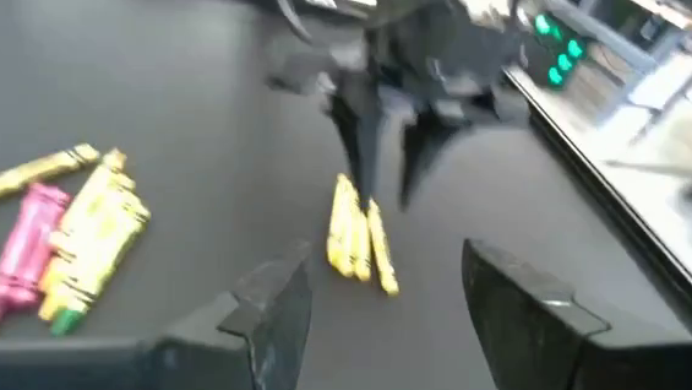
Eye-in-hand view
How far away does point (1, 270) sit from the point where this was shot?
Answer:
8.3 inches.
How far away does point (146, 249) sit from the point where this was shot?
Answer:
10.0 inches.
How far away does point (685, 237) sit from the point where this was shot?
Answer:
85.6 inches.
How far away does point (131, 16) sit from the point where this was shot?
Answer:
17.7 inches.
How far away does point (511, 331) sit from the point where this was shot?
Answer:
3.1 inches.
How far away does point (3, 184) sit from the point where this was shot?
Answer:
9.8 inches.
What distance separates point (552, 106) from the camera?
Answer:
115.4 inches.
